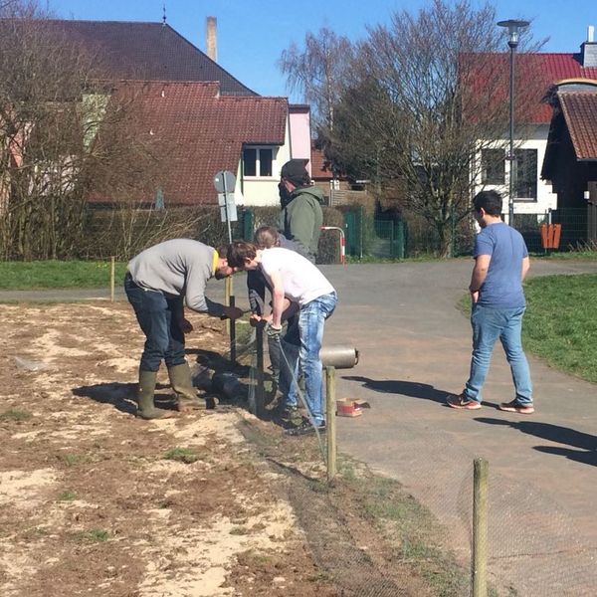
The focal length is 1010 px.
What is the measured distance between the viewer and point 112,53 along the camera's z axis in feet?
157

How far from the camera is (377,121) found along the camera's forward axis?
30281 millimetres

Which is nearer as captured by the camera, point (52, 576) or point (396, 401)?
point (52, 576)

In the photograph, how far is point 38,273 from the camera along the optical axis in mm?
22328

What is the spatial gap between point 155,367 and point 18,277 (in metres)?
14.3

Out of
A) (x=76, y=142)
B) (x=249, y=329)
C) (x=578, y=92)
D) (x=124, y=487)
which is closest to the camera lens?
(x=124, y=487)

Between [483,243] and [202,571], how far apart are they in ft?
13.6

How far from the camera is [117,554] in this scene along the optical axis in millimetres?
4988

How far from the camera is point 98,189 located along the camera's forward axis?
1054 inches

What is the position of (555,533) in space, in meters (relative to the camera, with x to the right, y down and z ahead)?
(1.31, 1.20, 5.15)

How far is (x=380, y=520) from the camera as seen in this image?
211 inches

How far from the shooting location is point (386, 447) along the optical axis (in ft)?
23.0

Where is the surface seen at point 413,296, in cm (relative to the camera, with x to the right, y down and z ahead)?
(199, -4, 1745)

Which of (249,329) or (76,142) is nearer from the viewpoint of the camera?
(249,329)

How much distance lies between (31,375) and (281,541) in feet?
18.7

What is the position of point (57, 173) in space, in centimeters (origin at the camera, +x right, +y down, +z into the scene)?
(-634, -328, 2648)

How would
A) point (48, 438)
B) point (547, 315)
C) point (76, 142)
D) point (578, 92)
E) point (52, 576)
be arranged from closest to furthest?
point (52, 576), point (48, 438), point (547, 315), point (76, 142), point (578, 92)

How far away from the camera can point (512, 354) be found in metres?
8.16

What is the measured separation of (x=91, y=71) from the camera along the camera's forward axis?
27828 mm

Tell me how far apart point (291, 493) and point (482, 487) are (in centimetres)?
250

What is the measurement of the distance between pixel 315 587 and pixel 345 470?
186 cm

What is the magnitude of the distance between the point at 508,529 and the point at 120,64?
46686 millimetres

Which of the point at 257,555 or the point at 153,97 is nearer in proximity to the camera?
the point at 257,555
